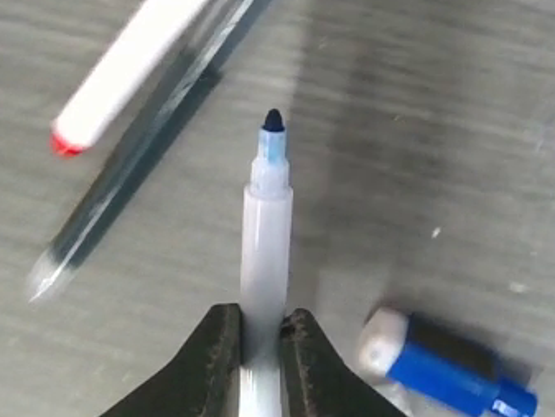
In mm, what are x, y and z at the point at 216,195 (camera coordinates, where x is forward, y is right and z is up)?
(161, -14, 3)

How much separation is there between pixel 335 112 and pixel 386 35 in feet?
0.061

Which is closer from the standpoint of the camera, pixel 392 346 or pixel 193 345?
pixel 193 345

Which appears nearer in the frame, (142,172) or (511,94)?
(511,94)

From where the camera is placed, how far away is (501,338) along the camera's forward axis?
0.159 m

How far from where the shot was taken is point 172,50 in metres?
0.147

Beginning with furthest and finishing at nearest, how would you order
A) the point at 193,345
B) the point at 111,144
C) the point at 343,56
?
the point at 111,144, the point at 343,56, the point at 193,345

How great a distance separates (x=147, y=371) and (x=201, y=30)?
0.095 metres

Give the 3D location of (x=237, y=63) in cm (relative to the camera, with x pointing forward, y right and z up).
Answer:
(14.6, -0.8, 2.9)

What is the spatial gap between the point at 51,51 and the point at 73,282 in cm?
6.0

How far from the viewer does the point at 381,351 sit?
0.154 meters

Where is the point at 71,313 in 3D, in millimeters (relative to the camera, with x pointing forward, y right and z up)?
(189, -55, -28)

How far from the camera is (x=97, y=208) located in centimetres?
16.7

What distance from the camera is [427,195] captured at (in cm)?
14.8

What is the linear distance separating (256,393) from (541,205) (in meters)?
0.069

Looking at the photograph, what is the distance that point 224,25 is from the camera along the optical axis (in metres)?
0.140

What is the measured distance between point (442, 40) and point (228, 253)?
68 mm

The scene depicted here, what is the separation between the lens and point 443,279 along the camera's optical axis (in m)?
0.156

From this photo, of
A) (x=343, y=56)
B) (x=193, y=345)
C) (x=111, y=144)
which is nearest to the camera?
(x=193, y=345)

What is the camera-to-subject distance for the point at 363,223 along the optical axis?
0.155m

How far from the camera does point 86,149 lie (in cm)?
16.4

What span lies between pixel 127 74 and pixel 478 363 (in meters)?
0.097

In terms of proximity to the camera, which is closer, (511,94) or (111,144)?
(511,94)
